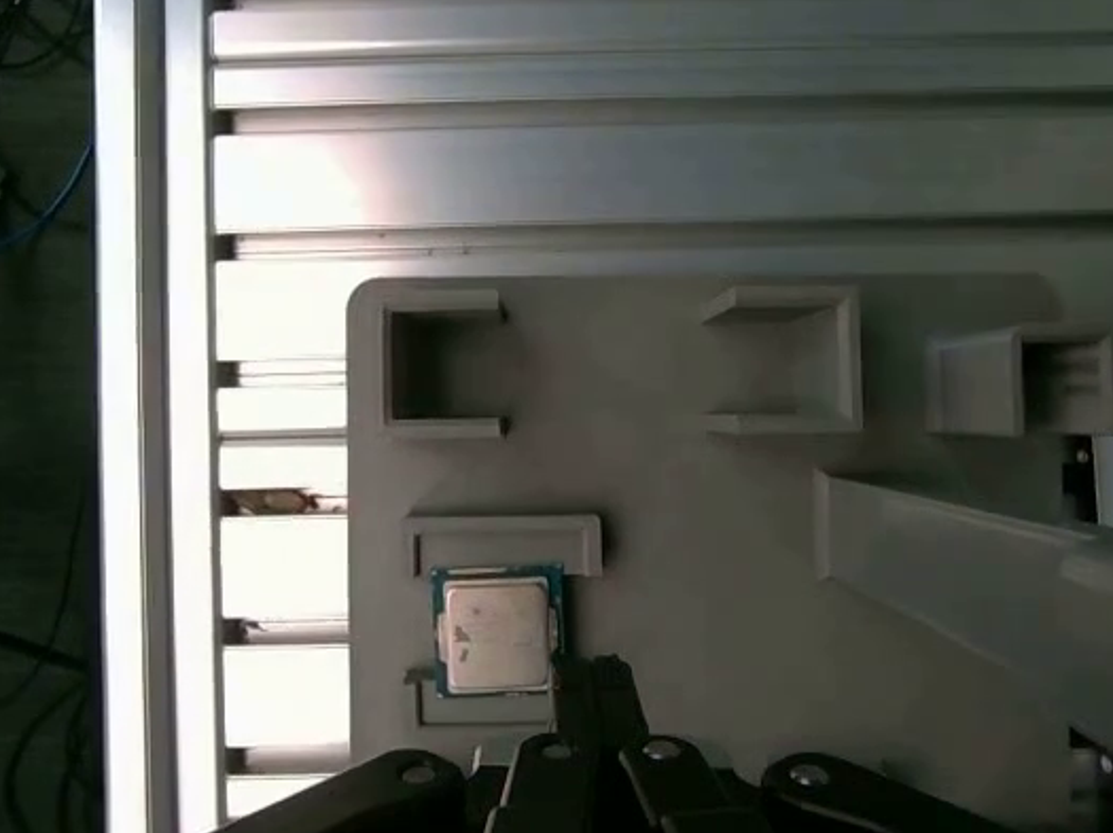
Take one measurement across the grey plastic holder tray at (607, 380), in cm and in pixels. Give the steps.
Physical span ≈ 14.0 cm
Opposite edges: (708, 276), (708, 740)
Span in pixels = 740 - 276 = 464 px
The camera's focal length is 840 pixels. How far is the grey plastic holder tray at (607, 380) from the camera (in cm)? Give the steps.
Depth = focal length · physical span / span in pixels = 840 · 14.0 / 464 = 25.3 cm
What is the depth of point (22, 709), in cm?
110.6
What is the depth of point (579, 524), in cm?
24.1
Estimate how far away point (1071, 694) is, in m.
0.127
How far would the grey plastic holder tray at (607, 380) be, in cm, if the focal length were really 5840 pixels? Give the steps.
Depth = focal length · physical span / span in pixels = 5840 · 14.0 / 464 = 176.2 cm
